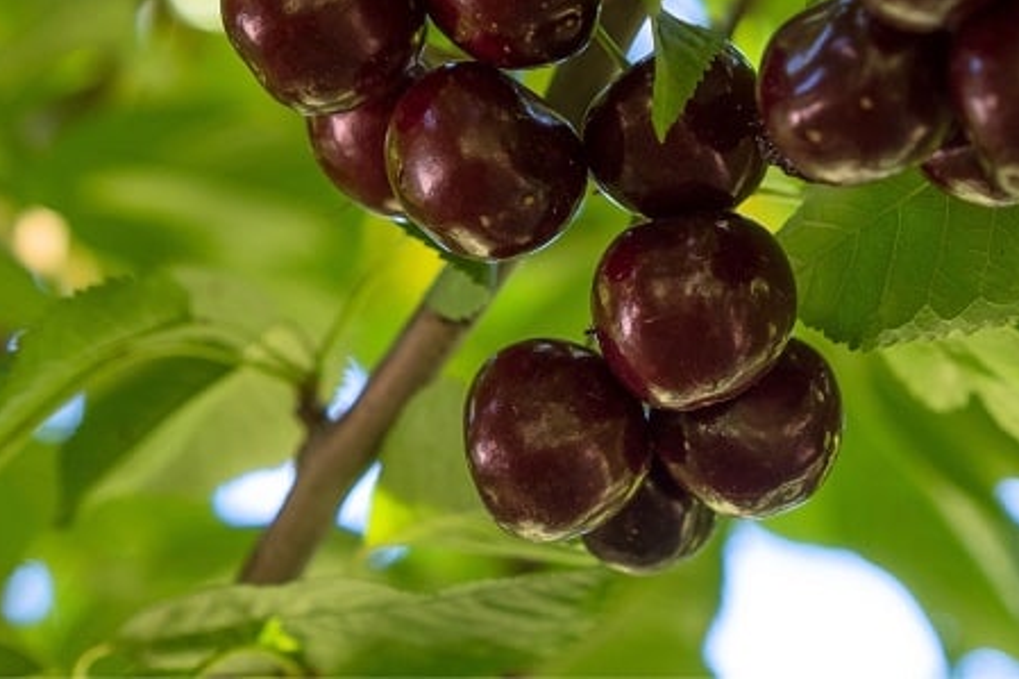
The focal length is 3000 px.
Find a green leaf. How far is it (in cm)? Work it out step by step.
Position in the image: (373, 627)
Opposite edges: (119, 636), (591, 618)
Apparent size = sqrt((591 - 119)**2 + (636 - 618)**2) = 472 px
True size ~ 7.1 cm
Depth = focal length * true size / apparent size = 3000 * 7.1 / 472 = 45.1 cm
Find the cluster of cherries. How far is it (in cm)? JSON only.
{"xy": [523, 187], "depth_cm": 34.6}
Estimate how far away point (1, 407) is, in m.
0.448
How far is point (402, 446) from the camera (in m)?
0.457
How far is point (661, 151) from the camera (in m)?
0.347
